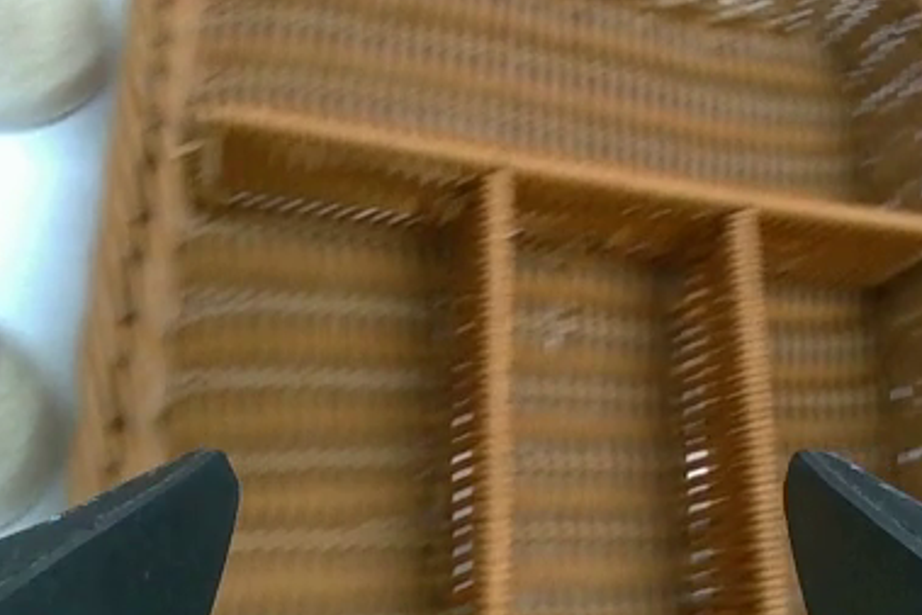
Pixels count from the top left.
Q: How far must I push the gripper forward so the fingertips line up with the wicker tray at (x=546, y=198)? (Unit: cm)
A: about 15.1 cm
